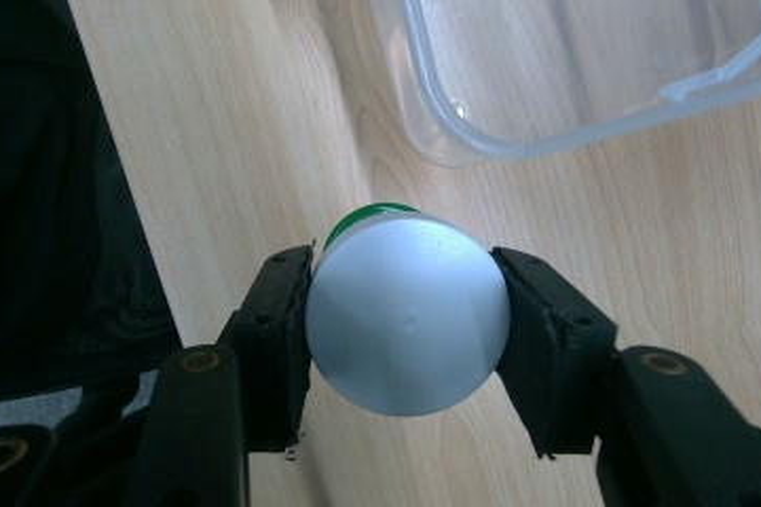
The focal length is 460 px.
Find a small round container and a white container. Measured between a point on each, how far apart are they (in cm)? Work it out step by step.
Small round container: at (409, 305), depth ~ 8.3 cm
White container: at (531, 79), depth ~ 25.0 cm
Gap across the image ~ 13.4 cm
Depth gap = 25.0 - 8.3 = 16.7 cm
Total distance = sqrt(gap across the image**2 + depth gap**2) = sqrt(13.4**2 + 16.7**2) = 21.4 cm
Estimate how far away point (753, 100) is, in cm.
25.5
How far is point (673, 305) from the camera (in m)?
0.265
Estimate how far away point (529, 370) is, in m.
0.079
